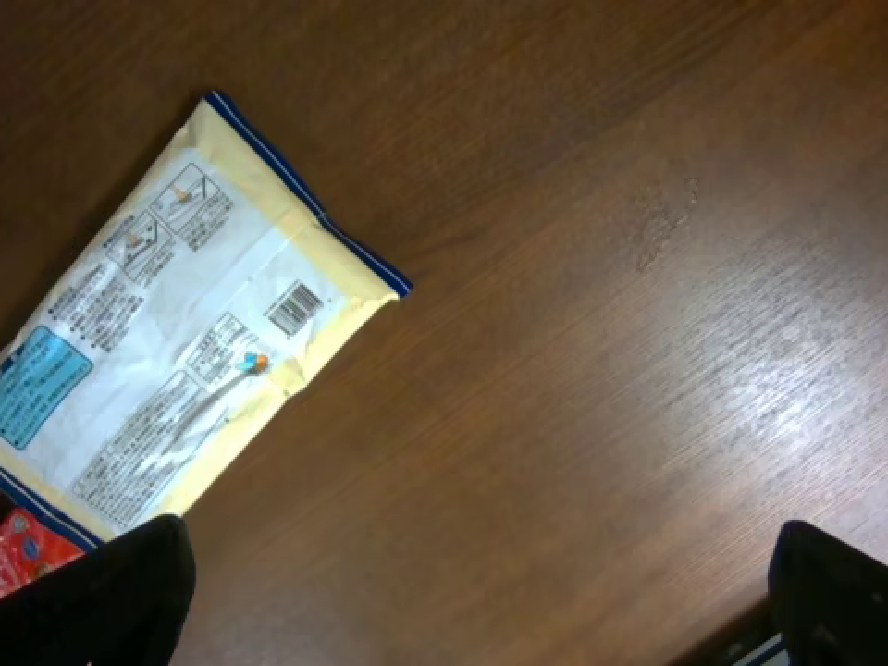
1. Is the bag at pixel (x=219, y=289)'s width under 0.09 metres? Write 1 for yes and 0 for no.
0
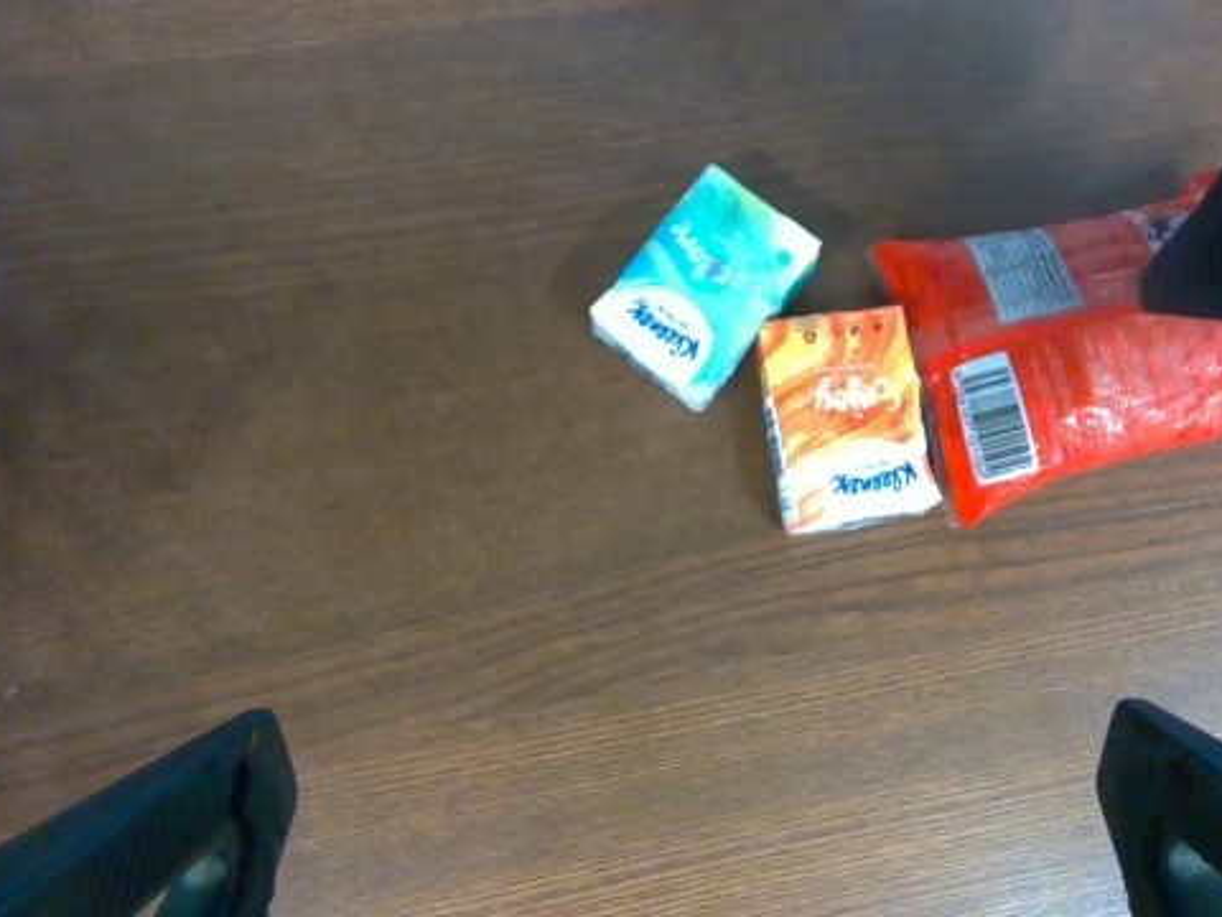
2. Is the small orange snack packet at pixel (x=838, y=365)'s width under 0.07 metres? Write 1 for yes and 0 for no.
1
